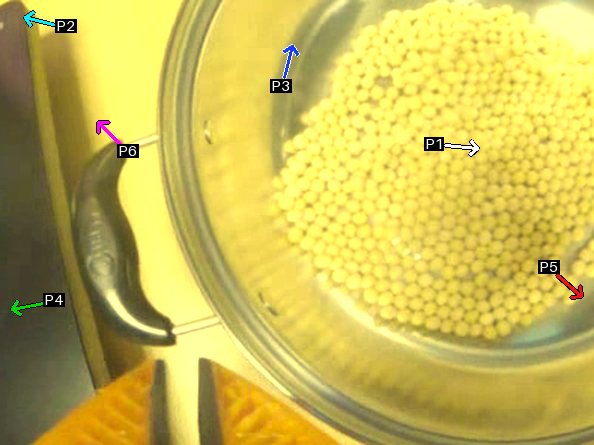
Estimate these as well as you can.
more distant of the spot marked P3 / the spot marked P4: The spot marked P3.
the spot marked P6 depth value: 0.252 m.
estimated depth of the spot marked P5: 0.200 m.
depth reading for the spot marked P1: 0.219 m.
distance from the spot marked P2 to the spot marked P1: 0.256 m.
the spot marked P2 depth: 0.218 m.
